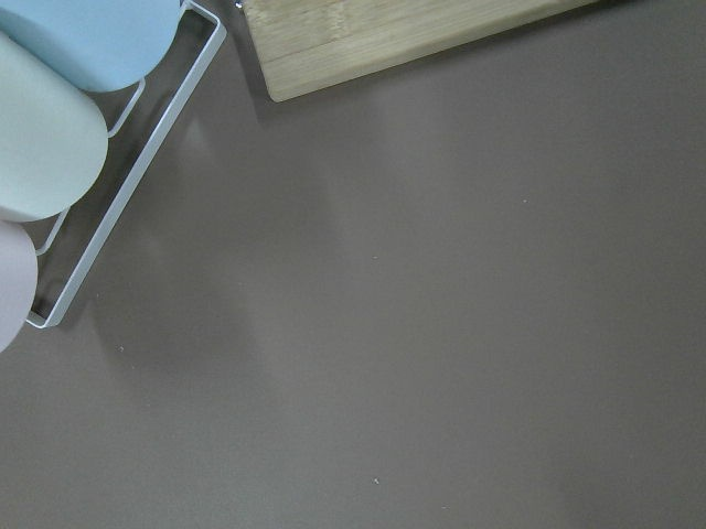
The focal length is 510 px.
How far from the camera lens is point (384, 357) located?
33.0 cm

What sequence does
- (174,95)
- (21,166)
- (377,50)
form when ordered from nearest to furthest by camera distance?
(21,166) → (377,50) → (174,95)

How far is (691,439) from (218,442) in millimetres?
300

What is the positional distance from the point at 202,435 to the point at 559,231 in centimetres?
26.5

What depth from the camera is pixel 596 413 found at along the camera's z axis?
323 millimetres

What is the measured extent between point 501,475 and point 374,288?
14.4 cm

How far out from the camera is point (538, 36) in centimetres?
32.2

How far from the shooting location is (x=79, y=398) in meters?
0.341

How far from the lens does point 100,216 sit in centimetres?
33.7

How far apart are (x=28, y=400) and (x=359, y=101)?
0.297 metres

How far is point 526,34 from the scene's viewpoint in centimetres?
32.2

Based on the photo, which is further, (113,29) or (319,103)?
(319,103)

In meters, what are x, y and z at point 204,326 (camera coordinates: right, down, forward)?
(-0.097, 0.039, 0.336)

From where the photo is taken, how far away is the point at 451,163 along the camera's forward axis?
0.326 m

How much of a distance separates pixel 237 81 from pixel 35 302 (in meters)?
0.199

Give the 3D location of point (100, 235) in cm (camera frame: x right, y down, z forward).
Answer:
(-16.3, -2.1, 33.1)

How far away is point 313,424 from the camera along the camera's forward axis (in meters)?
0.333

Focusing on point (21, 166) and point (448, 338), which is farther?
point (448, 338)

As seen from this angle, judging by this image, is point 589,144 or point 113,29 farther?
point 589,144

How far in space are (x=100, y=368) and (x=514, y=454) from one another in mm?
275

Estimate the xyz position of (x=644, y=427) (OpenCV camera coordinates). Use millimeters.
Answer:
(183, 100, 321)

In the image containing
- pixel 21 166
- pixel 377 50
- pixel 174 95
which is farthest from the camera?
pixel 174 95

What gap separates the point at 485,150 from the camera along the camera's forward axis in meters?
0.324
